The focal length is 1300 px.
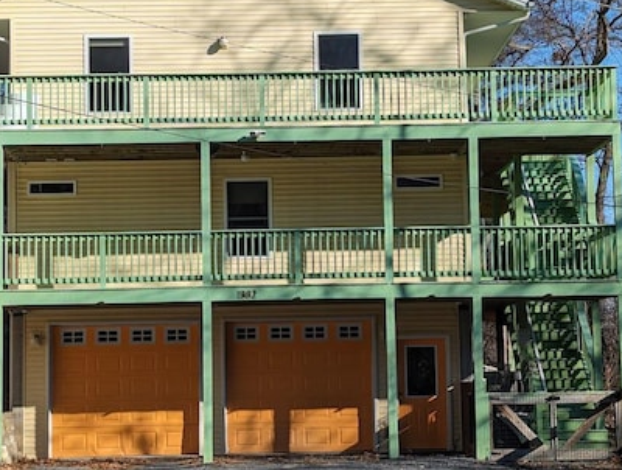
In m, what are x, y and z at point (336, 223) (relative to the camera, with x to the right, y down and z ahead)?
(0.48, -0.22, 24.44)

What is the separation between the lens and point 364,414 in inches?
958

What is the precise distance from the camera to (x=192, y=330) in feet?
80.3

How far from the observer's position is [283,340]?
24.5 meters

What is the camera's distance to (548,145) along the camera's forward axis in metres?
23.4

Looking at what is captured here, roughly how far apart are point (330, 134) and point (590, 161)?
6075 millimetres

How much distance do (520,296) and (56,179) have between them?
8.93 metres

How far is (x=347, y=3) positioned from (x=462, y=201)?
4.36 m

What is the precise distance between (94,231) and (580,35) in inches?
663

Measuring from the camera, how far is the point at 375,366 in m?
24.4

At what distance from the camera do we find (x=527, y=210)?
25.5 meters

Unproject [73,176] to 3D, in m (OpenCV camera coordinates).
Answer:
(-4.48, -1.10, 24.44)

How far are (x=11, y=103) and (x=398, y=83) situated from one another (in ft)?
22.4

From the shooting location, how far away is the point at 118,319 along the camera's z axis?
2440 centimetres

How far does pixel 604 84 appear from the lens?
22.4m

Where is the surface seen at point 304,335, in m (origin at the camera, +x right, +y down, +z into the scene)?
(-0.13, 1.90, 24.57)

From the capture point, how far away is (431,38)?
80.7 ft

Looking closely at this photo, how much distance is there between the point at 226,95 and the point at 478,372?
6.57 meters
